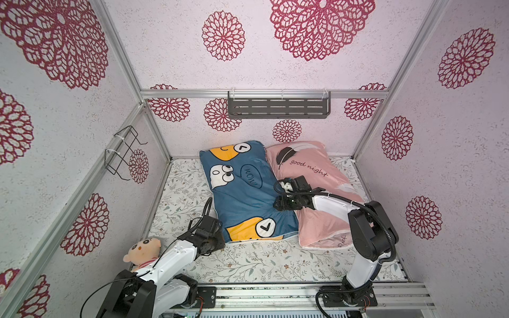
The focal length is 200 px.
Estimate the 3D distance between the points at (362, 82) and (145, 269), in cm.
111.8
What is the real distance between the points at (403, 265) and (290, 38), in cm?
108.3
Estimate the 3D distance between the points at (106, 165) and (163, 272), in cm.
47.0
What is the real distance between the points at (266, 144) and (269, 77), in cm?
41.0
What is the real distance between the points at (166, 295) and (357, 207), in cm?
57.4
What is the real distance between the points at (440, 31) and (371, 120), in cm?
42.5
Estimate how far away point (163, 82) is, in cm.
91.7
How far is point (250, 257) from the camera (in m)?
0.855
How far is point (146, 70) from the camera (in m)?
0.877
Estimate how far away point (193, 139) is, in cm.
117.5
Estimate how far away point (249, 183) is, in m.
1.016
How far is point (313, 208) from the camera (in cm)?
70.5
